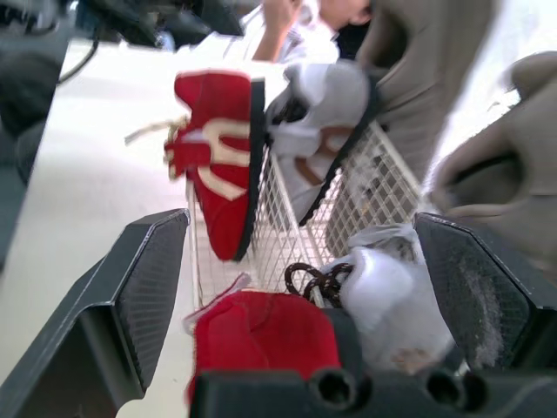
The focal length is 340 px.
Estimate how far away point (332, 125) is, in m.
0.26
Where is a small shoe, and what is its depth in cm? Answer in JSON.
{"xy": [215, 150], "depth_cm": 26.4}
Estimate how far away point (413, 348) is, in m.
0.15
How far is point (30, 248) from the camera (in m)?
0.34
